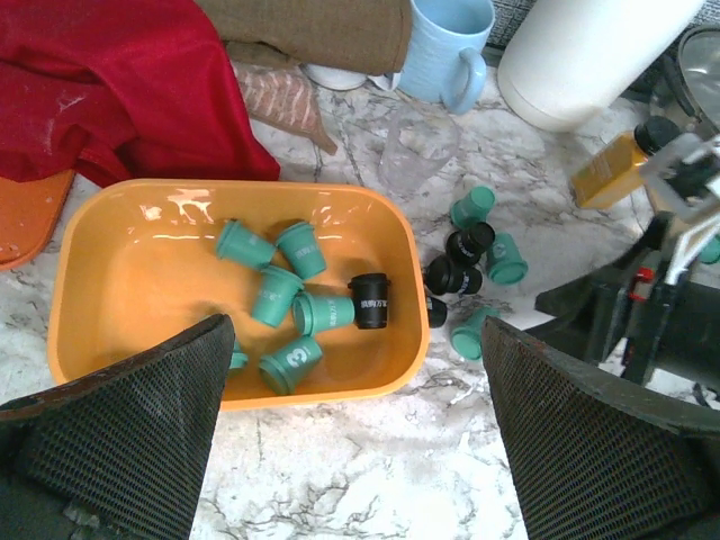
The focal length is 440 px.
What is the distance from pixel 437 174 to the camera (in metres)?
0.458

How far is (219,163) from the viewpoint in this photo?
1.281 feet

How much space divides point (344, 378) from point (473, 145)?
0.967ft

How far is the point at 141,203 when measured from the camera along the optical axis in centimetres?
32.2

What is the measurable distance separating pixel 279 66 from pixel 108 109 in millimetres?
156

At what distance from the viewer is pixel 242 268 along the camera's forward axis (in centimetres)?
36.6

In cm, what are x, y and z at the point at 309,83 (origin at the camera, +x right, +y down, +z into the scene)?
(-4.8, -18.2, 42.5)

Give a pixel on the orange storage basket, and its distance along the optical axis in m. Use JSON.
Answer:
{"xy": [114, 281], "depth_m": 0.336}

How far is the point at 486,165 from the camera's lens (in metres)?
0.477

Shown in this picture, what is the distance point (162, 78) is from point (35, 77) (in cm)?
8.0

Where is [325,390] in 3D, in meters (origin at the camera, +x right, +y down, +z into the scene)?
(-0.026, 0.091, 0.335)

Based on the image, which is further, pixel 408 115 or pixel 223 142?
pixel 408 115

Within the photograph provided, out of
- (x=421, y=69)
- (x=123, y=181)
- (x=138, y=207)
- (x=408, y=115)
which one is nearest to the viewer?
(x=123, y=181)

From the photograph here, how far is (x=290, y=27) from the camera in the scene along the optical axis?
14.38 inches

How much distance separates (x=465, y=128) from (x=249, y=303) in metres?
0.309

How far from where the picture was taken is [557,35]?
0.433 metres

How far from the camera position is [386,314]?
1.171 feet

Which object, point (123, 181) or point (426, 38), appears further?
point (426, 38)
